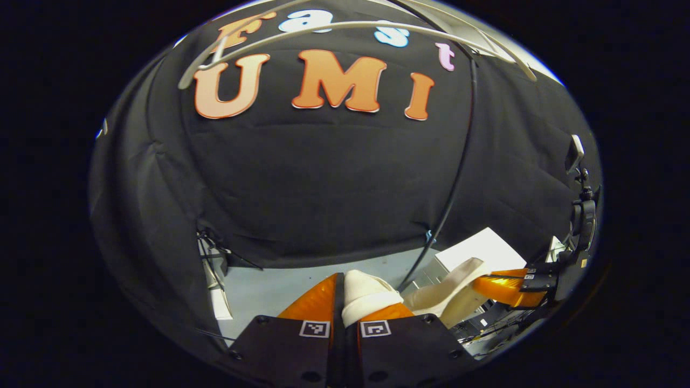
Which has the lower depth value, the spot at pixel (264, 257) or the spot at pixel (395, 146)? spot at pixel (395, 146)
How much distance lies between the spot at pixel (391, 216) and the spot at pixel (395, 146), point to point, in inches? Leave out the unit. 20.6
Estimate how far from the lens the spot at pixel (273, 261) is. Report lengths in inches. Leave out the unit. 39.5
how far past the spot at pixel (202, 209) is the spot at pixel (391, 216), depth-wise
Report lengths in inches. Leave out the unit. 15.6
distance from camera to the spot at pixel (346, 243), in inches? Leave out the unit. 44.8
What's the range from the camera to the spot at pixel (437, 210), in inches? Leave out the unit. 44.7
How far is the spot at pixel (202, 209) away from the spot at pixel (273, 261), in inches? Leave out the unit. 23.3
